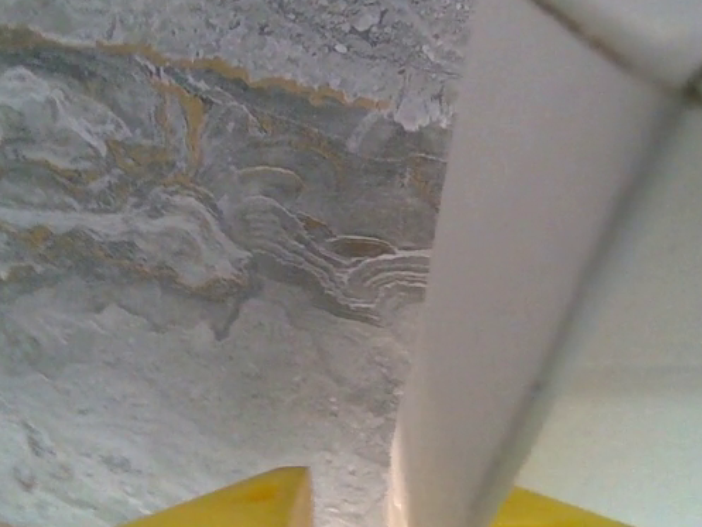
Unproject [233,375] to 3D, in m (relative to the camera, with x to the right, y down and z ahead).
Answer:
(-0.030, 0.029, 0.142)

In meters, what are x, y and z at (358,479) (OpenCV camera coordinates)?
(0.002, 0.058, 0.146)

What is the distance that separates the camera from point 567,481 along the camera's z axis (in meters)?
0.15

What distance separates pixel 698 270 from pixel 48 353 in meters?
0.16

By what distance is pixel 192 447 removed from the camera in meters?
0.14

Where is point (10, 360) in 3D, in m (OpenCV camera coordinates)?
(-0.086, 0.025, 0.139)

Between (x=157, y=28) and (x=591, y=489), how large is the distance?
0.16 meters

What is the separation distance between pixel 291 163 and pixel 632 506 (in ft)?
0.43

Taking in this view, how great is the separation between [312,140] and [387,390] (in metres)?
0.07

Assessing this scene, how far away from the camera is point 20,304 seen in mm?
139

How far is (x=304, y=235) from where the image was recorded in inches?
5.56

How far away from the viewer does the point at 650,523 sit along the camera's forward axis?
14.9 centimetres

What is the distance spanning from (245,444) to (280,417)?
1.2 centimetres

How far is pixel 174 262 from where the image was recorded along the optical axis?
14.0 cm

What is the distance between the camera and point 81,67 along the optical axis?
0.14 meters

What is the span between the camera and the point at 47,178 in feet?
0.45

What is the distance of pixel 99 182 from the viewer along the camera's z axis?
138mm

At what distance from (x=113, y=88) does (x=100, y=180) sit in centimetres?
2.2
